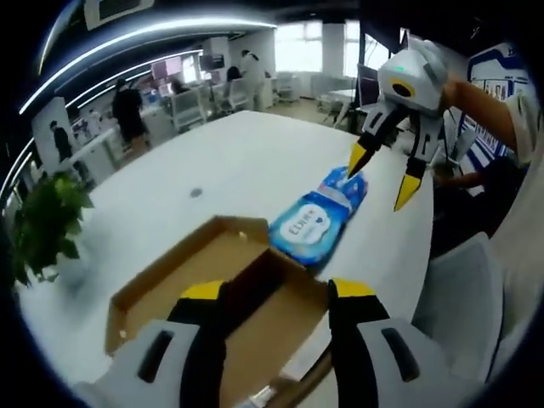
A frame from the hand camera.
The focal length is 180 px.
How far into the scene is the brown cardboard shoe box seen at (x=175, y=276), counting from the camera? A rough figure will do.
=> 11 inches from the camera.
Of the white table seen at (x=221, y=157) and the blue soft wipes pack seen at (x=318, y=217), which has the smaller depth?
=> The blue soft wipes pack is closer.
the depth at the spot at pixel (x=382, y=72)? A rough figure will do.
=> Depth: 5 inches.
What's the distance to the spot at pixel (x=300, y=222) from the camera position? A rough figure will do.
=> It's roughly 13 inches from the lens.
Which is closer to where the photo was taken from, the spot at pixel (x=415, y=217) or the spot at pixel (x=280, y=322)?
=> The spot at pixel (x=280, y=322), by the look of it.
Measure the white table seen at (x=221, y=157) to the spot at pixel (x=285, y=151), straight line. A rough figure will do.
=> Just about 9 inches.
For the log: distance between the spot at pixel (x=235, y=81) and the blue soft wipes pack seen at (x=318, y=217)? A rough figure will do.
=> About 126 inches apart.
